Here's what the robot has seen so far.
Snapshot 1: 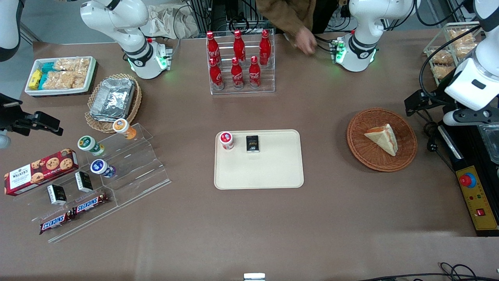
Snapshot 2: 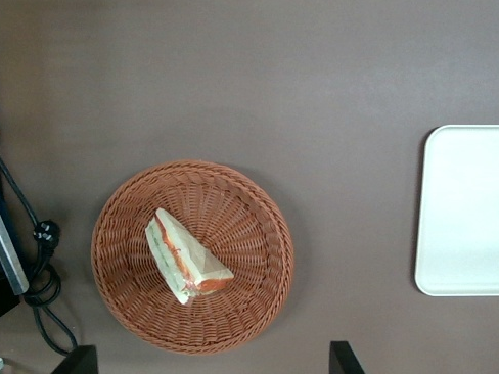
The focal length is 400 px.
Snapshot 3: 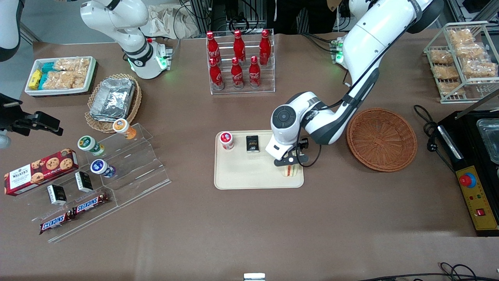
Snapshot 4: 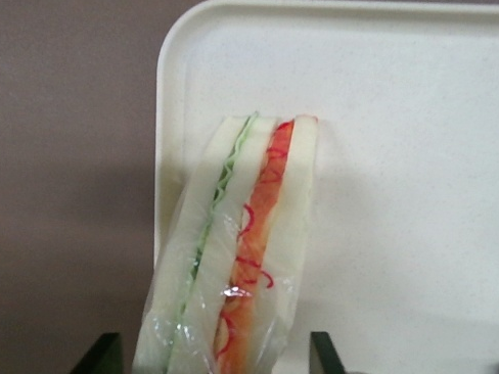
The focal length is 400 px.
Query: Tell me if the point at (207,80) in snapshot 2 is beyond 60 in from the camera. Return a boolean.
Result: False
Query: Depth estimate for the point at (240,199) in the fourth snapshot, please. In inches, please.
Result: 5.6
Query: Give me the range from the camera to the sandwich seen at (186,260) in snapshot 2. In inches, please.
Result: 20.6
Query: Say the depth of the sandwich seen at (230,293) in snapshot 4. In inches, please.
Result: 5.0
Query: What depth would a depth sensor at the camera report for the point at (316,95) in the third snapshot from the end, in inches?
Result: 23.0
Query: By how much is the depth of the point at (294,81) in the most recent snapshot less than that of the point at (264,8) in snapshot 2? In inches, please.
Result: 14.8
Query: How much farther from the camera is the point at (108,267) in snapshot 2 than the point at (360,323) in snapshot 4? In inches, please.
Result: 15.4
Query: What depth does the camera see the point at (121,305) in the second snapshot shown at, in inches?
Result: 23.4
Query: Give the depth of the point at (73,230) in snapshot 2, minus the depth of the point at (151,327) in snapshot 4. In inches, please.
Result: 19.8
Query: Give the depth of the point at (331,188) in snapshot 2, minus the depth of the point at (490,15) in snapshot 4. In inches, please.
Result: 16.6
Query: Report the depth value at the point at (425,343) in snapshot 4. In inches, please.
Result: 7.8
